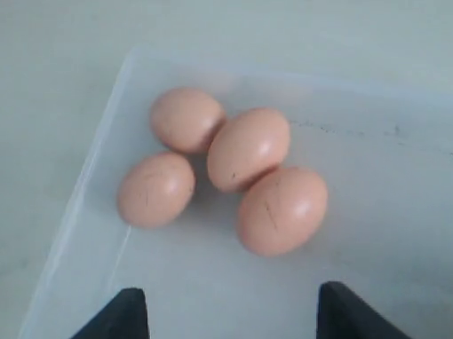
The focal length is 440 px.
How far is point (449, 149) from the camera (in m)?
0.251
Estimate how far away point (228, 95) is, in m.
0.314
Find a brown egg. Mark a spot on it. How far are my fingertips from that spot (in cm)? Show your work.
Where the fingertips would meet: pixel (231, 318), depth ≈ 12.0 cm
Brown egg: pixel (282, 212), depth ≈ 22.9 cm
Ahead = object depth - fingertip depth = 22.9 - 12.0 = 10.9 cm
Right of the fingertips ≈ 2.8 cm
Down from the fingertips ≈ -2.5 cm
Distance = sqrt(ahead^2 + right^2 + down^2) = sqrt(10.9^2 + 2.8^2 + (-2.5)^2) = 11.5 cm
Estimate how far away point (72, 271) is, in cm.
32.8
